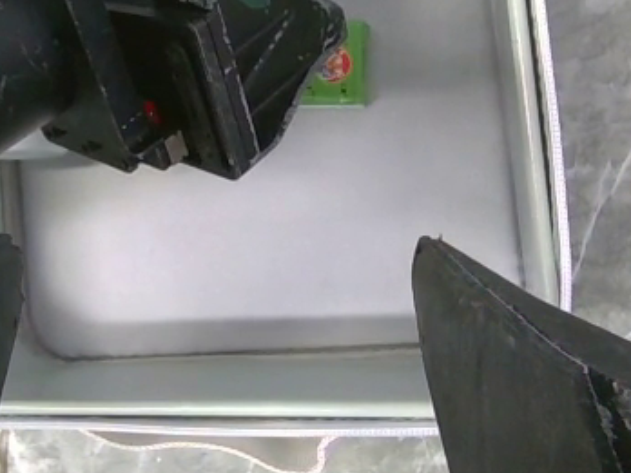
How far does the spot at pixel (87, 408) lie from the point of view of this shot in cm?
~26.1 centimetres
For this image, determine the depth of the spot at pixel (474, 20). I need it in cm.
~29.5 centimetres
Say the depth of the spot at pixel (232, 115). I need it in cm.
~18.7 centimetres
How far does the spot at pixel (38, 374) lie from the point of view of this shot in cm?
~31.6 centimetres
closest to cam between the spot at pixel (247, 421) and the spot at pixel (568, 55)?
the spot at pixel (247, 421)
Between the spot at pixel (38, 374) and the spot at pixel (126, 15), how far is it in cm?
~19.6 centimetres
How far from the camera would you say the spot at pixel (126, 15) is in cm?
~18.0 centimetres
